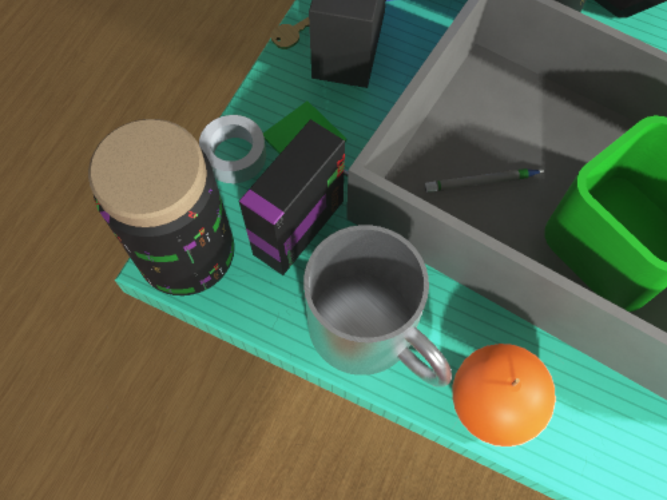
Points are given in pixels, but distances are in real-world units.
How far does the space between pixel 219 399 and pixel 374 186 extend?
843 millimetres

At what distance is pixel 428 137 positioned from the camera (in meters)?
0.568

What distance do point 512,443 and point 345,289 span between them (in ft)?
0.504

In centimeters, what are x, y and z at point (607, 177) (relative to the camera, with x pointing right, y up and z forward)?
(20.3, 5.4, 53.7)

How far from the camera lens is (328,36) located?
54.0 centimetres

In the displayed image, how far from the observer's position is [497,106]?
0.579 metres

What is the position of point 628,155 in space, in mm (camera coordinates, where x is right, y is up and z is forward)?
(212, 67, 520)

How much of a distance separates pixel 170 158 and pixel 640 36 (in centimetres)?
42.1

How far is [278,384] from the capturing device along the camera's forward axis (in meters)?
1.243

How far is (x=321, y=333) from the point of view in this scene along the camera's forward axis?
1.462 ft

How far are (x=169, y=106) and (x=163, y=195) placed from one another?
1.108m

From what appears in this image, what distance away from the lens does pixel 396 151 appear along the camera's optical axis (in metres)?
0.543

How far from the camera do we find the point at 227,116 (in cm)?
55.6

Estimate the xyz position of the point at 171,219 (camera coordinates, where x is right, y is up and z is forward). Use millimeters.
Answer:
(-92, 17, 414)

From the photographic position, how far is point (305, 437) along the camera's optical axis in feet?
3.963

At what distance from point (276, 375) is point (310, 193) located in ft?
2.698

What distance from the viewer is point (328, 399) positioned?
1233 millimetres
